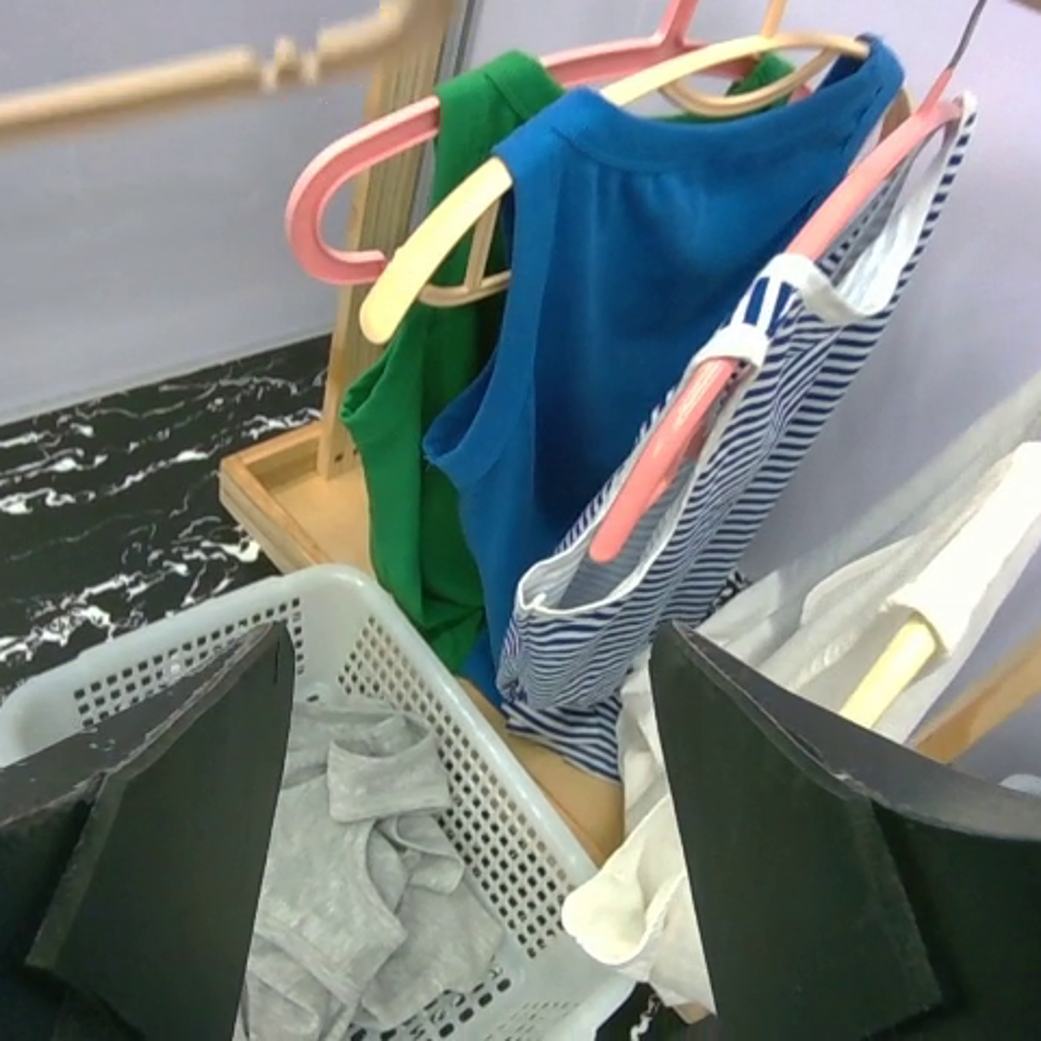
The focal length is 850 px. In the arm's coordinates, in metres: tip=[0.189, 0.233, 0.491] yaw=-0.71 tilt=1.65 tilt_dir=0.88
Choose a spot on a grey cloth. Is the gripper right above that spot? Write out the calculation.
Grey cloth: pixel (371, 922)
Where the gripper would land: below the image
Error right in the image ≈ 0.025 m
Error up in the image ≈ 0.092 m
Image right, in the arm's axes = (cos(yaw), sin(yaw)) = (cos(-0.71), sin(-0.71)) = (0.758, -0.652)
Image up, in the arm's axes = (-sin(yaw), cos(yaw)) = (0.652, 0.758)
Move = error right · image right + error up · image up = 0.025 · (0.758, -0.652) + 0.092 · (0.652, 0.758) = (0.079, 0.053) m
Target = tip + move = (0.189, 0.233) + (0.079, 0.053) = (0.268, 0.286) m
Distance to move = √(0.079² + 0.053²) = 0.095 m
Lined up (within 0.02 m)? 0.095 ≥ 0.02, so no
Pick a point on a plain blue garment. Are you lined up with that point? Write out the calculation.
Plain blue garment: pixel (647, 222)
Where the gripper would land: below the image
Error right in the image ≈ 0.102 m
Error up in the image ≈ 0.318 m
Image right, in the arm's axes = (cos(yaw), sin(yaw)) = (cos(-0.71), sin(-0.71)) = (0.758, -0.652)
Image up, in the arm's axes = (-sin(yaw), cos(yaw)) = (0.652, 0.758)
Move = error right · image right + error up · image up = 0.102 · (0.758, -0.652) + 0.318 · (0.652, 0.758) = (0.285, 0.175) m
Target = tip + move = (0.189, 0.233) + (0.285, 0.175) = (0.474, 0.408) m
Distance to move = √(0.285² + 0.175²) = 0.334 m
Lined up (within 0.02 m)? 0.334 ≥ 0.02, so no
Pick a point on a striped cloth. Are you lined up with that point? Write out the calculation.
Striped cloth: pixel (810, 319)
Where the gripper would land: below the image
Error right in the image ≈ 0.148 m
Error up in the image ≈ 0.210 m
Image right, in the arm's axes = (cos(yaw), sin(yaw)) = (cos(-0.71), sin(-0.71)) = (0.758, -0.652)
Image up, in the arm's axes = (-sin(yaw), cos(yaw)) = (0.652, 0.758)
Move = error right · image right + error up · image up = 0.148 · (0.758, -0.652) + 0.210 · (0.652, 0.758) = (0.249, 0.063) m
Target = tip + move = (0.189, 0.233) + (0.249, 0.063) = (0.438, 0.296) m
Distance to move = √(0.249² + 0.063²) = 0.257 m
Lined up (within 0.02 m)? 0.257 ≥ 0.02, so no
